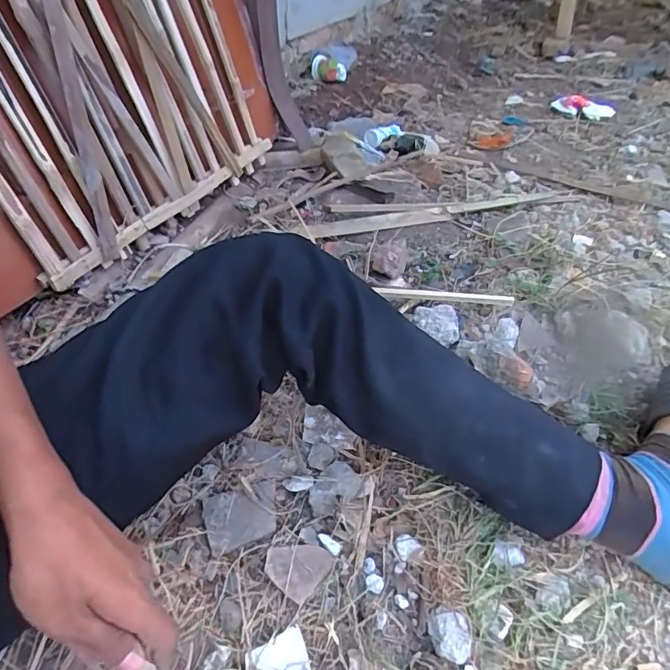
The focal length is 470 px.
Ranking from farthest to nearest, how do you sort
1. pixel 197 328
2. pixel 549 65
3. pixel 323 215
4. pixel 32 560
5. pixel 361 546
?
pixel 549 65 > pixel 323 215 > pixel 361 546 > pixel 197 328 > pixel 32 560

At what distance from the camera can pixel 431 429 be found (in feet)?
1.34

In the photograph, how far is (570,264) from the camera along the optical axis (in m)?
0.73

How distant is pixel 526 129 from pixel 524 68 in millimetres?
456

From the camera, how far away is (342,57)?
132.3cm

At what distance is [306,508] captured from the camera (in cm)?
47.1

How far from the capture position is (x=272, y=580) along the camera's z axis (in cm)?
42.0

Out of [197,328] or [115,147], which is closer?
[197,328]

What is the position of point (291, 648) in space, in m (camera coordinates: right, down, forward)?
(-0.036, 0.256, 0.383)

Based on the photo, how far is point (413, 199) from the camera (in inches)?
33.24

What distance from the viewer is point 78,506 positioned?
11.91 inches

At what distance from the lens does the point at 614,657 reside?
1.250 ft

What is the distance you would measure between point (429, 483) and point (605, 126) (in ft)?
3.63

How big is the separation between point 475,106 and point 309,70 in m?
0.48

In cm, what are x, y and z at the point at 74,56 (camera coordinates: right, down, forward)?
(-32.8, -35.0, 59.2)

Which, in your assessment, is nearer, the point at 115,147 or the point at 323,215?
the point at 115,147

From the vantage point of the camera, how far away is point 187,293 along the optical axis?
1.276 ft

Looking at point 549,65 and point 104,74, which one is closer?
point 104,74

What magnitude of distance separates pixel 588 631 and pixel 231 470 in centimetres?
34.8

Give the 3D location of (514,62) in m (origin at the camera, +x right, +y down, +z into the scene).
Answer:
(0.575, -0.869, 1.503)

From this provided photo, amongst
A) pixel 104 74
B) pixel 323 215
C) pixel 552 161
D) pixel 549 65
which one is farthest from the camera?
pixel 549 65

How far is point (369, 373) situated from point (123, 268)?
45.4 cm

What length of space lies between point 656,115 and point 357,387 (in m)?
1.30
